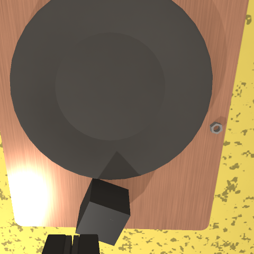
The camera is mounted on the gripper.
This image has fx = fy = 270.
The block at column 104, row 211 — depth? Use m. -> 0.32
The plate at column 111, row 84 — depth? Use m. -> 0.32
Pixel column 72, row 80 — depth? Use m. -> 0.31
Pixel column 151, row 43 — depth? Use m. -> 0.30
Pixel column 200, row 250 — depth? Use m. -> 0.43
The nut at column 217, row 130 — depth? Use m. -> 0.35
